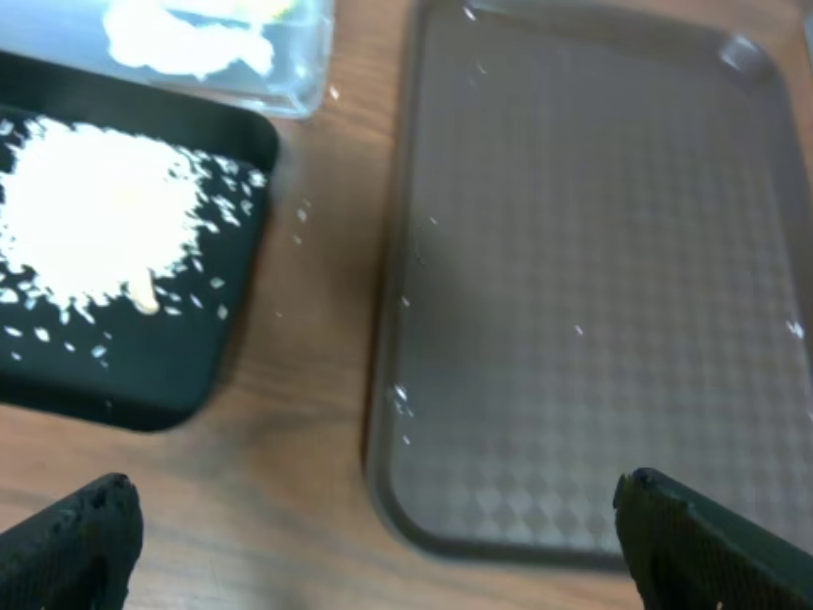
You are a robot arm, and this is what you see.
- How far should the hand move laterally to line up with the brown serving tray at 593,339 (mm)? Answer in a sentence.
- I'd say 135 mm to the right.
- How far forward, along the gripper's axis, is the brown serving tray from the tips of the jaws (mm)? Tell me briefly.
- 225 mm more.
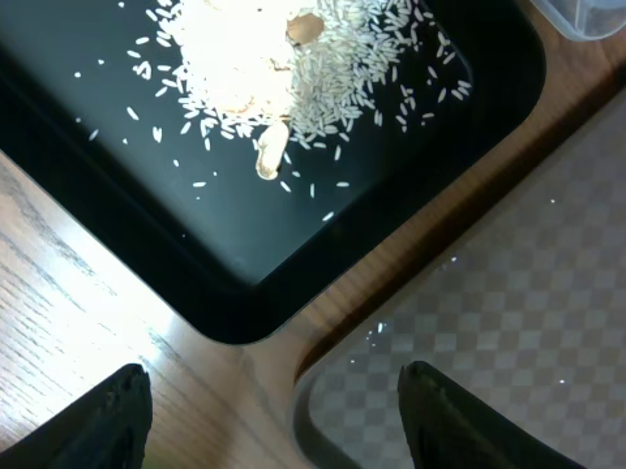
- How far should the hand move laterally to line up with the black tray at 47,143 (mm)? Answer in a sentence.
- I'd say 104 mm to the left.
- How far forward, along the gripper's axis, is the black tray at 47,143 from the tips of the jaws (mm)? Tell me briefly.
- 125 mm more.
